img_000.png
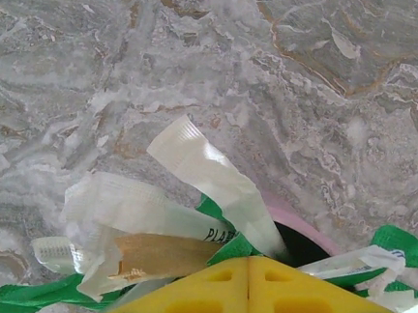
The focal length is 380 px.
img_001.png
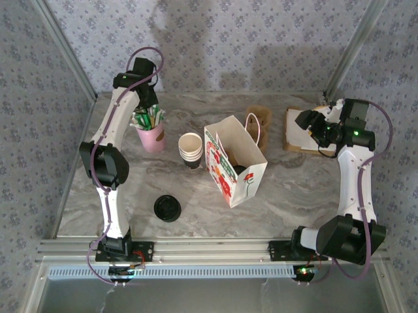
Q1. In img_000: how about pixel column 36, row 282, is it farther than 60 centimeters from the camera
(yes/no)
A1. no

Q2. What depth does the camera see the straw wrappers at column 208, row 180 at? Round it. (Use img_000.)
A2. 10 centimeters

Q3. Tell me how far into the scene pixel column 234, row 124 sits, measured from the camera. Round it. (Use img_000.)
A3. 30 centimeters

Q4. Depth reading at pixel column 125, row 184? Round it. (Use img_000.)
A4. 11 centimeters

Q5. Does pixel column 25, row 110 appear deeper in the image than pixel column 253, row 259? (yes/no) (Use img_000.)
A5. yes

